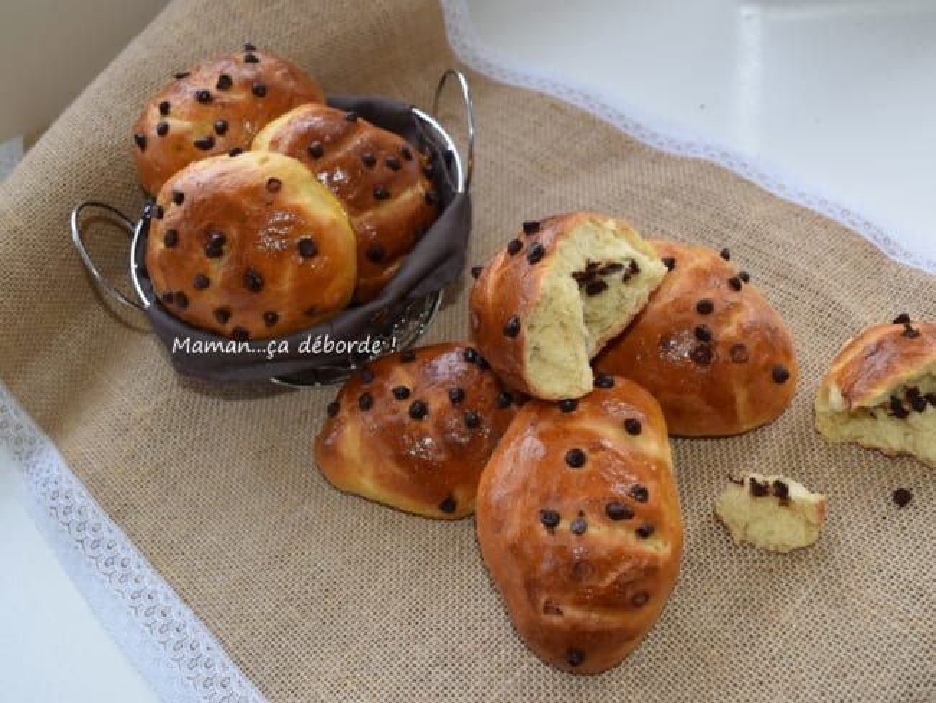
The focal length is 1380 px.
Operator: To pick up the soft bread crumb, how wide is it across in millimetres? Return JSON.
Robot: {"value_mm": 28}
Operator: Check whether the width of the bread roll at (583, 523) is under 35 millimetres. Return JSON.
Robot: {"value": false}
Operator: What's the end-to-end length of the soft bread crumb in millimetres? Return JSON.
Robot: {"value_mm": 42}
